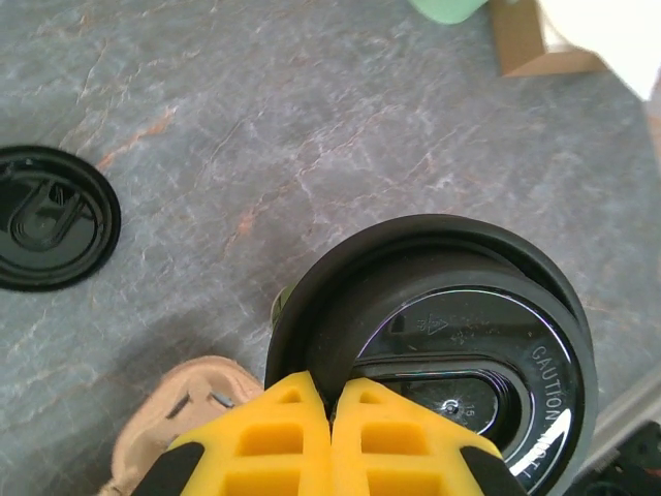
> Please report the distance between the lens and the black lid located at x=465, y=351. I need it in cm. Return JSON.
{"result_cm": 9.6}
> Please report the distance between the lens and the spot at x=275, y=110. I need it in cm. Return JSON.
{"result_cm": 34.8}
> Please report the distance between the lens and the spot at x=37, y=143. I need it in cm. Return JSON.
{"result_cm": 28.2}
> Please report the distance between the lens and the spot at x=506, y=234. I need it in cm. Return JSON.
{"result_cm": 10.4}
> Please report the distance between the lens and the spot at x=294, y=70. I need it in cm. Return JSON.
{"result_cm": 35.5}
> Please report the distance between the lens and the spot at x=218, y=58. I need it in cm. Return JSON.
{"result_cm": 33.1}
